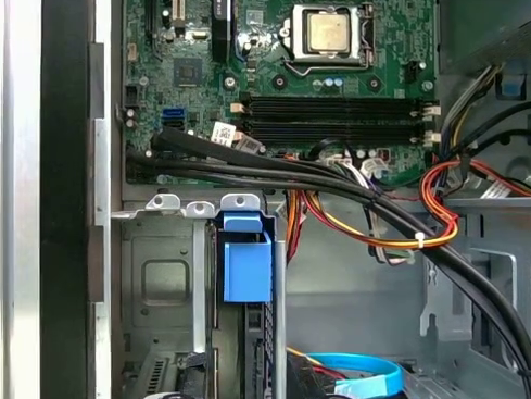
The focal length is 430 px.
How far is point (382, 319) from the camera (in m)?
0.351
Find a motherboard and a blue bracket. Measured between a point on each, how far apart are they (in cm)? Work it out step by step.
Motherboard: at (273, 44), depth ≈ 33.4 cm
Blue bracket: at (247, 260), depth ≈ 18.9 cm
Gap across the image ≈ 15.1 cm
Depth gap = 33.4 - 18.9 = 14.5 cm
Distance = √(gap across the image² + depth gap²) = √(15.1² + 14.5²) = 20.9 cm
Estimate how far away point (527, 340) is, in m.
0.222
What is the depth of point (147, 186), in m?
0.334
